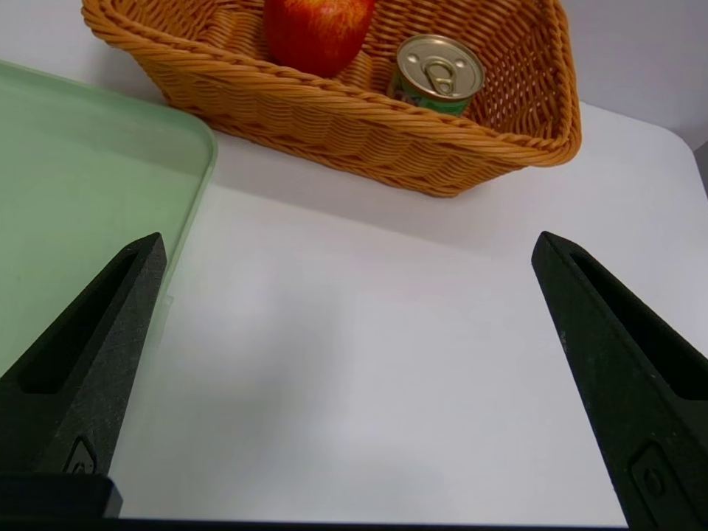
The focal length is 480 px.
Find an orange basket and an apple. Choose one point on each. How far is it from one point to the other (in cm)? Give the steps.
Orange basket: pixel (333, 139), depth ≈ 31.1 cm
Apple: pixel (313, 28), depth ≈ 32.0 cm
Gap in the image plane ≈ 7.8 cm
Depth gap = 32.0 − 31.1 = 0.9 cm
Straight-line distance = √(gap in the image plane² + depth gap²) = √(7.8² + 0.9²) = 7.9 cm
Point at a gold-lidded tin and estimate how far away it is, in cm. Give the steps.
Position in the image: (438, 78)
Edges: (396, 62), (482, 85)
Apparent size = √((482 − 396)² + (85 − 62)²) = 89 px
Real size ≈ 6.4 cm
Depth = focal length × real size ÷ apparent size = 480 × 6.4 ÷ 89 = 34.5 cm
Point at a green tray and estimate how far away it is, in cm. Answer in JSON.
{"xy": [41, 168], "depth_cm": 29.9}
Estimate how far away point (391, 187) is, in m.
0.350
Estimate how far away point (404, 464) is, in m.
0.254
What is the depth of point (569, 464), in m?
0.271
